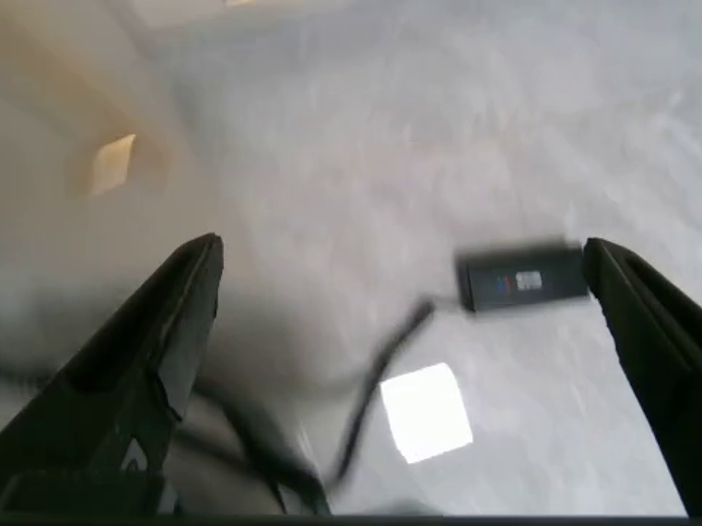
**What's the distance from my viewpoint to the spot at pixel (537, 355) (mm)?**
783

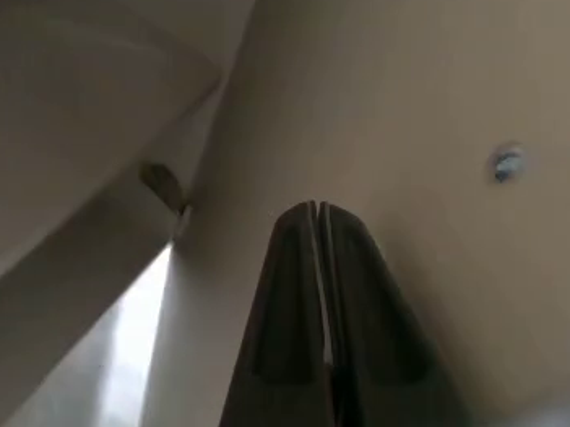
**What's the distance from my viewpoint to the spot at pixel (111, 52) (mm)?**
458

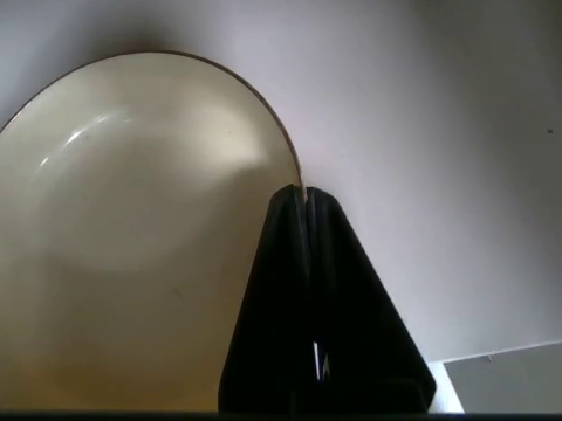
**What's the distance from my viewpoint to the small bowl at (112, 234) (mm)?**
173

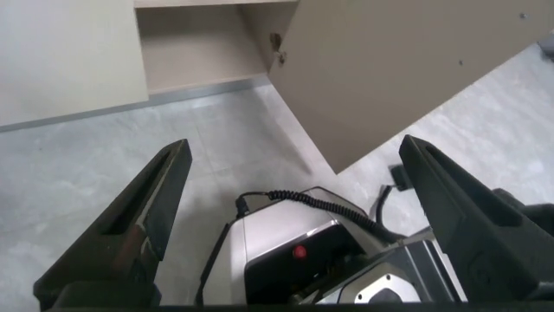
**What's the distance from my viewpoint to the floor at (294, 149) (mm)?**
994

